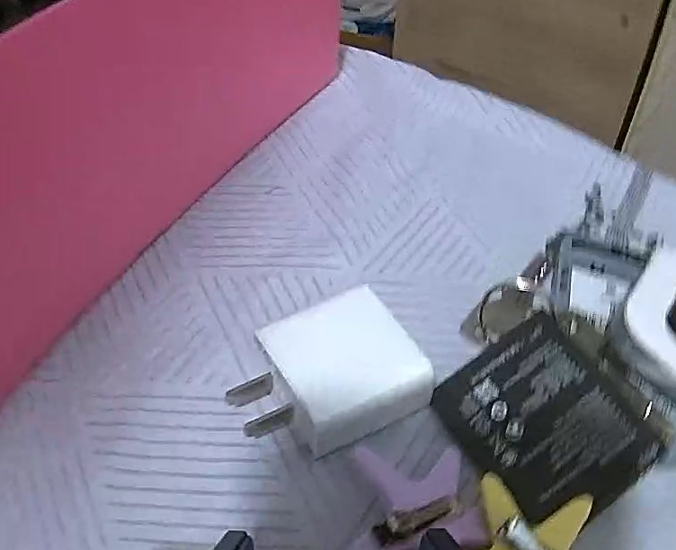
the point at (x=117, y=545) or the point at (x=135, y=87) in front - The point at (x=117, y=545)
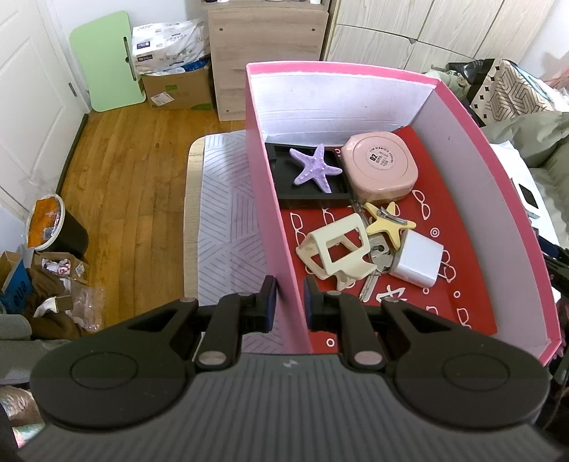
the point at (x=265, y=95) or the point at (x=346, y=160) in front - The point at (x=265, y=95)
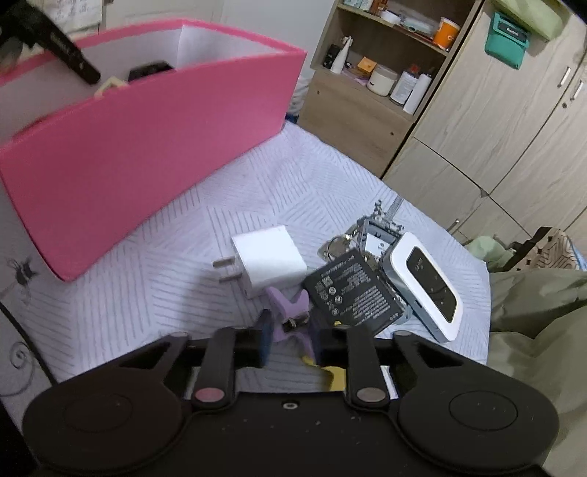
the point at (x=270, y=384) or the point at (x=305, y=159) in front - The point at (x=270, y=384)
